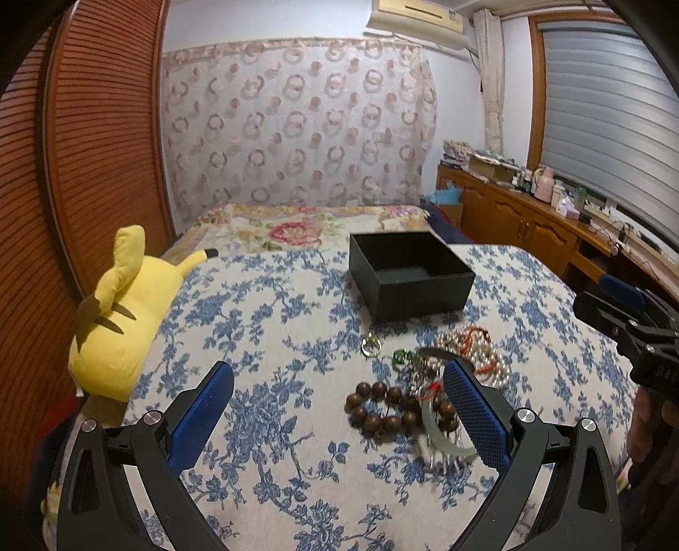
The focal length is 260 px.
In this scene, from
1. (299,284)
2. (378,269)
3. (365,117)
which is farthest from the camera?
(365,117)

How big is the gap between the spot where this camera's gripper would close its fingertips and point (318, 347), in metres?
0.138

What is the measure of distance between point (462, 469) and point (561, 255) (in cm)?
144.2

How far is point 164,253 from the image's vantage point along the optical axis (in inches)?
37.30

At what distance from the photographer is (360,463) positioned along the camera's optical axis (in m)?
0.166

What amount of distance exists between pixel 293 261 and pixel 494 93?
2.352 m

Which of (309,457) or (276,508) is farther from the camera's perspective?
(309,457)

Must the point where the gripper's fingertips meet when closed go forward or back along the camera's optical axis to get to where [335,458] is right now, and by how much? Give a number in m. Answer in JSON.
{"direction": "forward", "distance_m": 0.038}

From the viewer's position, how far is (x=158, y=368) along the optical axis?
222 mm

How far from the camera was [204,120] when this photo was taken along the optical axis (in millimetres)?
1541

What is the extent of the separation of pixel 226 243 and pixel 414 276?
90.6 centimetres

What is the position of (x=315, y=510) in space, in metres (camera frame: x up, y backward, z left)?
(-0.155, -0.132, 0.017)

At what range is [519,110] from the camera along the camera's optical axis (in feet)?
4.455

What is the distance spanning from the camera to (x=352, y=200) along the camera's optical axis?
2187 millimetres

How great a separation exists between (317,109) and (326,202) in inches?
32.21

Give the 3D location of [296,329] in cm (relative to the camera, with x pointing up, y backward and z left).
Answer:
(-4.5, -28.6, 4.7)

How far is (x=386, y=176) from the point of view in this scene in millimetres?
2102

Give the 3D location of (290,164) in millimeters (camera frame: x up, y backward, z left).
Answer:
(1004, -1918, 395)

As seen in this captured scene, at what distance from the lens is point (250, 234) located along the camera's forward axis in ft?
3.795

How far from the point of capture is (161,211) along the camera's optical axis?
1018 millimetres

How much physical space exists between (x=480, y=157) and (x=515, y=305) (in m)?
1.739

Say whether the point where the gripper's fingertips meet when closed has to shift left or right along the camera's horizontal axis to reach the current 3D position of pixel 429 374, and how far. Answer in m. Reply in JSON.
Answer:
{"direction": "right", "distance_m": 0.077}

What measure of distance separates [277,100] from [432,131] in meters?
1.337

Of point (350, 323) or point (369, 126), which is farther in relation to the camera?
point (369, 126)

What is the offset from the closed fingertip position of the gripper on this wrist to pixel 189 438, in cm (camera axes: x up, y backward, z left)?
(-1.3, 6.8, 4.7)

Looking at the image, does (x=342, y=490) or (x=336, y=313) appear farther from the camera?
(x=336, y=313)

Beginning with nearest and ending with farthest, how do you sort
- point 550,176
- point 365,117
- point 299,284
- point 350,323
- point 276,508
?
1. point 276,508
2. point 350,323
3. point 299,284
4. point 550,176
5. point 365,117
